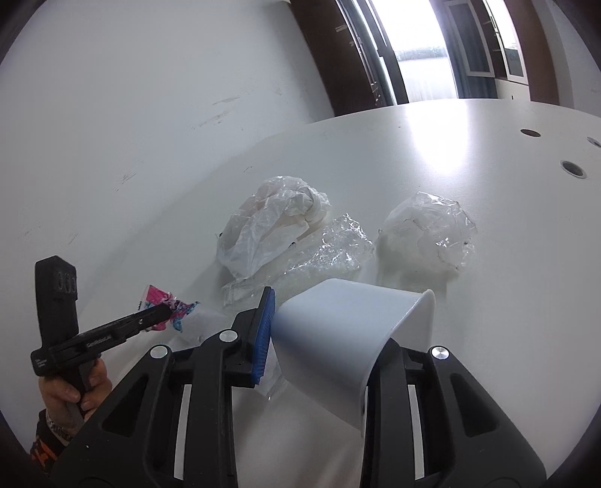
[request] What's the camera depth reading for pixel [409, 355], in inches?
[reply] about 2.8 inches
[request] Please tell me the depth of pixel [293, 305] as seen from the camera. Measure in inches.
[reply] about 4.1 inches
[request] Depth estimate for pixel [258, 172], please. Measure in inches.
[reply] about 24.0 inches
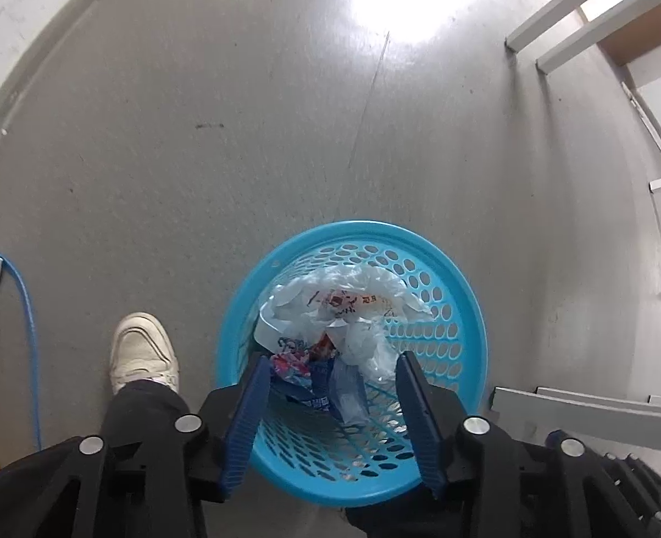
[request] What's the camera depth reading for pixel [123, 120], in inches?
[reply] about 18.3 inches
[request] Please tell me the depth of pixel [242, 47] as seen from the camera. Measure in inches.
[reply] about 21.6 inches
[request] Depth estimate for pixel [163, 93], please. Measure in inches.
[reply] about 19.4 inches
